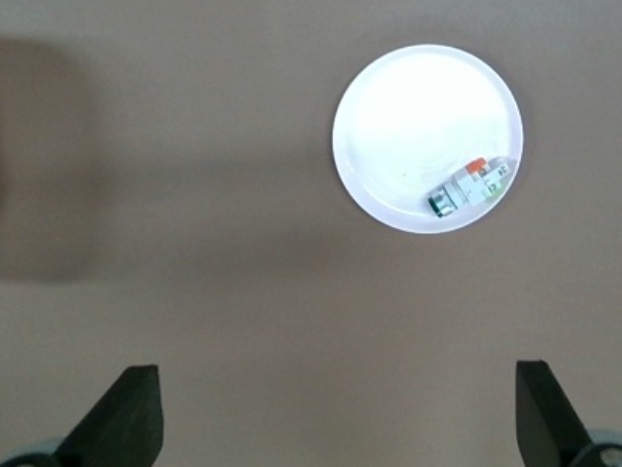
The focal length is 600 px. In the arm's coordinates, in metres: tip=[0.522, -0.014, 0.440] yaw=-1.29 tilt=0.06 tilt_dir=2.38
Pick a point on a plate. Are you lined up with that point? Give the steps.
Plate: pixel (428, 109)
Spot straight below the gripper: (387, 149)
Offset right in the picture ≈ 0.041 m
Offset up in the picture ≈ 0.039 m
Picture right, in the arm's axes = (cos(yaw), sin(yaw)) = (cos(-1.29), sin(-1.29)) = (0.277, -0.961)
Picture up, in the arm's axes = (-sin(yaw), cos(yaw)) = (0.961, 0.277)
Move = offset right × picture right + offset up × picture up = 0.041 × (0.277, -0.961) + 0.039 × (0.961, 0.277) = (0.049, -0.029) m
New position = tip + move = (0.522, -0.014) + (0.049, -0.029) = (0.571, -0.043) m
Length of the move = √(0.049² + (-0.029)²) = 0.057 m
Lined up (within 0.02 m)? 0.057 ≥ 0.02, so no
